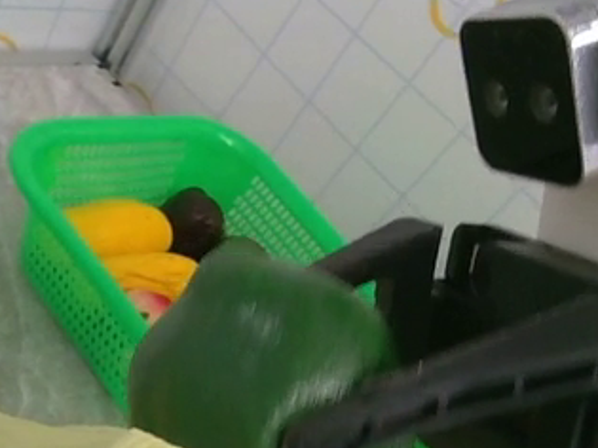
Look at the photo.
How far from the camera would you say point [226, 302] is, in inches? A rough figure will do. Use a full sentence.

From the lens, point [226, 302] is about 6 in away.

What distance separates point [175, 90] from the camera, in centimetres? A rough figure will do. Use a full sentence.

Point [175, 90] sits 88 cm from the camera.

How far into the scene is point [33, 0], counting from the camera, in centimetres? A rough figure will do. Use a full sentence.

Relative to the camera, point [33, 0] sits at a depth of 77 cm.

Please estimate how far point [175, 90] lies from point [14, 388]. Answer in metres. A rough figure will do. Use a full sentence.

From point [175, 90] to point [14, 388] it is 0.49 m.

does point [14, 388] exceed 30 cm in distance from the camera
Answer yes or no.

yes

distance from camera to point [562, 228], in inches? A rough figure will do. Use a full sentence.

Looking through the camera, point [562, 228] is about 8 in away.

